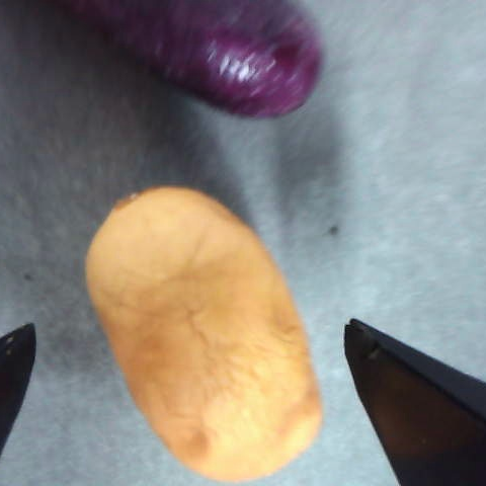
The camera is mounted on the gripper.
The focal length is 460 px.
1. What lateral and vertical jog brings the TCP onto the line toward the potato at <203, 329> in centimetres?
right by 0.3, up by 0.9
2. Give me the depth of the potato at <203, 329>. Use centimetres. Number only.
12.0
